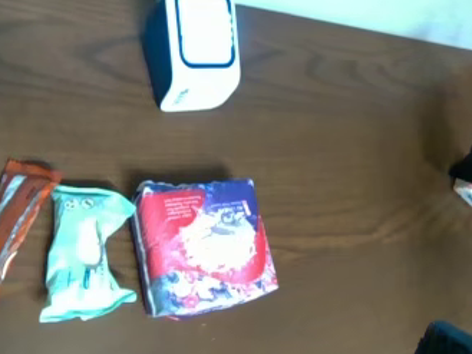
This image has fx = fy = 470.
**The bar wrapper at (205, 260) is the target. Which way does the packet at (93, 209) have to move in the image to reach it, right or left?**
Right.

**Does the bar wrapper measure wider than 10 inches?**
Nope.

